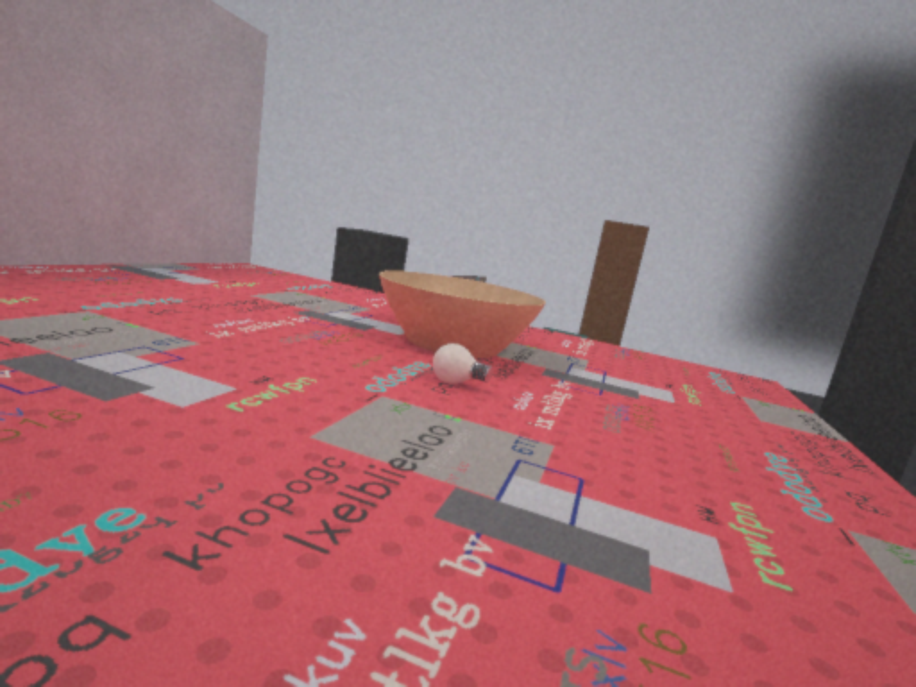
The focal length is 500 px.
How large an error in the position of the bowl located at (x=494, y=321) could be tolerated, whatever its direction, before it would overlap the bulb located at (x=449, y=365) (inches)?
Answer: Around 1.9 inches
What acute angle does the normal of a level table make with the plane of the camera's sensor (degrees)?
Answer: Around 13 deg
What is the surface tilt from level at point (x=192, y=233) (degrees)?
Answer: Around 90 deg
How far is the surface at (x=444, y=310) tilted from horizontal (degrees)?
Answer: Around 64 deg
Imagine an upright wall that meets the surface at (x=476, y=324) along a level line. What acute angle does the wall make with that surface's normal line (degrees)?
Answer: Around 60 deg
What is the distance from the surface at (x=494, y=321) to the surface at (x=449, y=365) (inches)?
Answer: Around 3.6 inches
